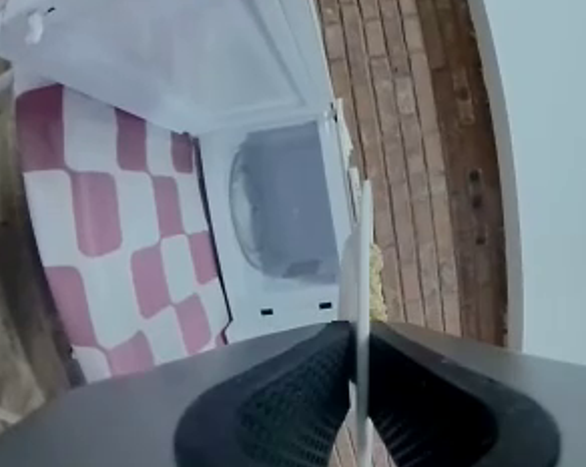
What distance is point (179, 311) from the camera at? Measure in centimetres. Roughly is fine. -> Roughly 43 cm from the viewpoint.
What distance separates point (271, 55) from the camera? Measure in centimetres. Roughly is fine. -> 25 cm or so.
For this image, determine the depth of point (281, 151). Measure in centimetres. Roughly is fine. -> It's roughly 49 cm from the lens.
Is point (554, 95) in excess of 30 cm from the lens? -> Yep.
